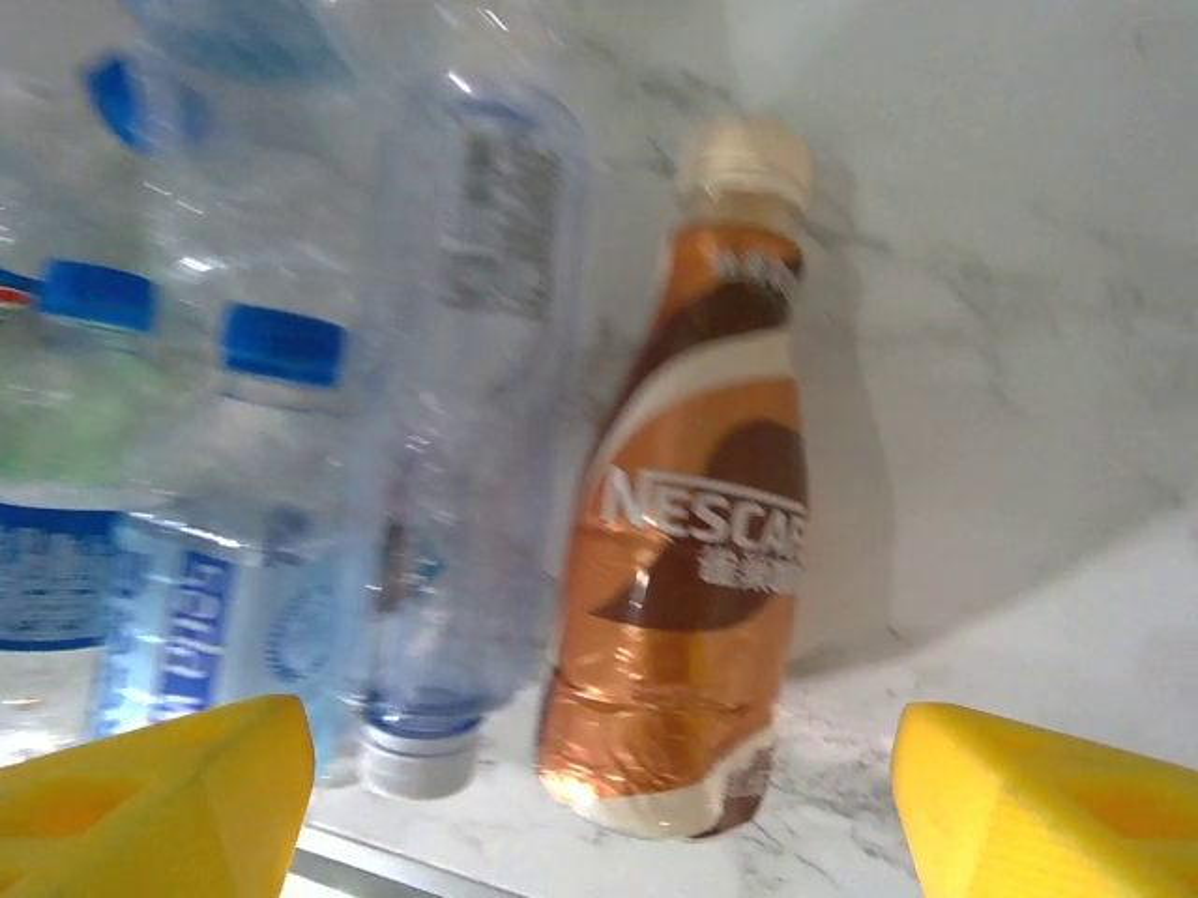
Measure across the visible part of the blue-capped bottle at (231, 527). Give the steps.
Physical span ~ 6.0 cm
Edge pixels: (128, 514), (355, 544)
Apparent span = sqrt((355 - 128)**2 + (544 - 514)**2) = 229 px
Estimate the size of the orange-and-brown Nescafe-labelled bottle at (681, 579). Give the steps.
Physical span ~ 16.1 cm
Edge pixels: (641, 834), (755, 121)
Apparent span = sqrt((755 - 641)**2 + (834 - 121)**2) = 722 px
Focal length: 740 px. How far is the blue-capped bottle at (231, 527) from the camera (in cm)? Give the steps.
Depth = focal length * physical span / apparent span = 740 * 6.0 / 229 = 19.4 cm
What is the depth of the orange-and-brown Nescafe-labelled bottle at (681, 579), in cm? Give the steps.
Depth = focal length * physical span / apparent span = 740 * 16.1 / 722 = 16.5 cm
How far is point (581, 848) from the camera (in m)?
0.222
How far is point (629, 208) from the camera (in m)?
0.211
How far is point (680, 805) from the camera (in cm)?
15.0
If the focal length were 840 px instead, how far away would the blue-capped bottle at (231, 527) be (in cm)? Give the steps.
Depth = focal length * physical span / apparent span = 840 * 6.0 / 229 = 22.0 cm
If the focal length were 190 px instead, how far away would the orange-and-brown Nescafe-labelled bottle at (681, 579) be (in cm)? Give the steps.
Depth = focal length * physical span / apparent span = 190 * 16.1 / 722 = 4.2 cm
